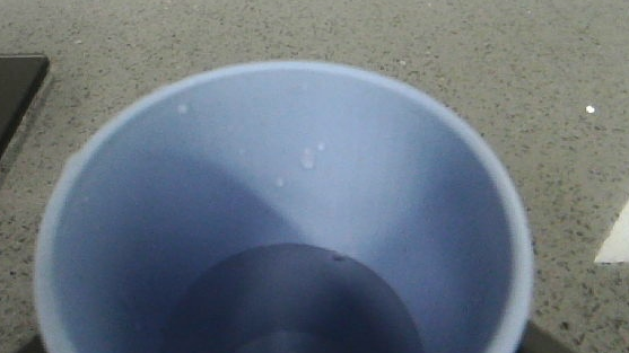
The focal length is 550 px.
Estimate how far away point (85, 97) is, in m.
0.301
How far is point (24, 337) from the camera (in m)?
0.199
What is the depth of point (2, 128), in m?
0.275
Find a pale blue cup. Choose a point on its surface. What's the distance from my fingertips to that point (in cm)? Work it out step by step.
Where the fingertips would meet: at (287, 326), depth ≈ 11.7 cm
Pale blue cup: at (361, 324), depth ≈ 15.9 cm
Forward = object depth − fingertip depth = 15.9 − 11.7 = 4.2 cm
Right of the fingertips ≈ 2.2 cm
Down from the fingertips ≈ 1.1 cm
Distance = √(forward² + right² + down²) = √(4.2² + 2.2² + 1.1²) = 4.9 cm
